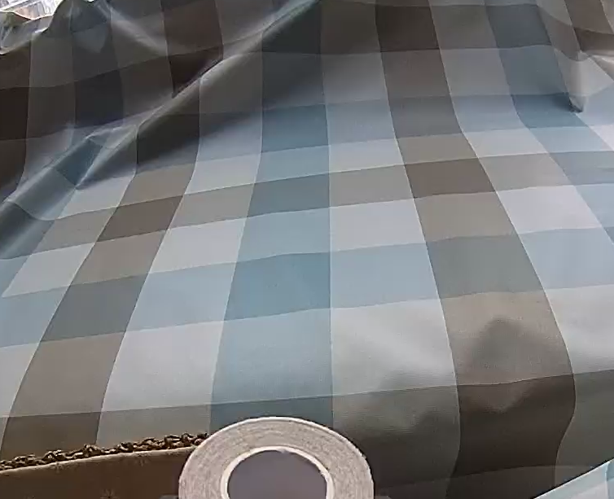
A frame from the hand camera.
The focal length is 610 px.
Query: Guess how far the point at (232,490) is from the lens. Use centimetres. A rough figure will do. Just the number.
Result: 14
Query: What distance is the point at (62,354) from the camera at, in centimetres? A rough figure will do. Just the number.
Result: 35
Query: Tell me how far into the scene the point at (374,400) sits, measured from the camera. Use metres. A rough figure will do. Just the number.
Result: 0.29
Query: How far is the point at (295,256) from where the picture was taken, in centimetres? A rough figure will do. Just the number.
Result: 40
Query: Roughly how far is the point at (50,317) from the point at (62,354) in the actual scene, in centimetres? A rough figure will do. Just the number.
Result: 5
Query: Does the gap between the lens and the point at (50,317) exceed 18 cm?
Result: yes
